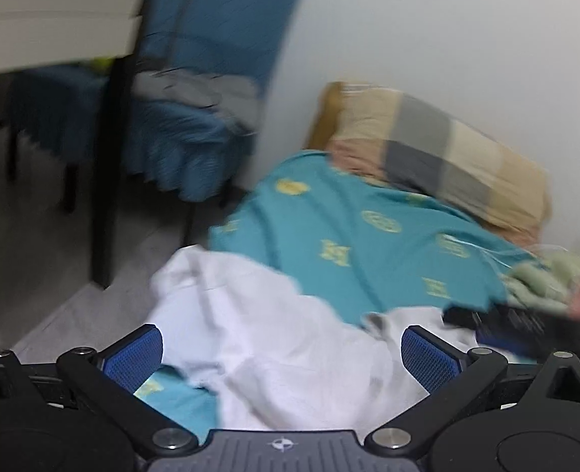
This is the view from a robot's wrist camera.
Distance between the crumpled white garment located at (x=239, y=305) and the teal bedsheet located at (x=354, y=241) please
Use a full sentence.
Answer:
Going straight from the crumpled white garment located at (x=239, y=305) to the teal bedsheet located at (x=354, y=241) covers 29.3 cm.
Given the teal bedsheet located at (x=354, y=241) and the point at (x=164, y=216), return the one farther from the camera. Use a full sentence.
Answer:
In this photo, of the teal bedsheet located at (x=354, y=241) and the point at (x=164, y=216), the more distant one is the point at (x=164, y=216).
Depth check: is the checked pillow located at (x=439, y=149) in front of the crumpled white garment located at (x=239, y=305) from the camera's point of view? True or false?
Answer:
false
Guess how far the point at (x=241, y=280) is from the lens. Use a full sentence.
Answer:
From the viewpoint of this photo, the point at (x=241, y=280) is 43.4 cm away.
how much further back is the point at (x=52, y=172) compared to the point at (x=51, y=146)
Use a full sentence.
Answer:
From the camera, the point at (x=52, y=172) is more distant than the point at (x=51, y=146) by 26.2 cm.
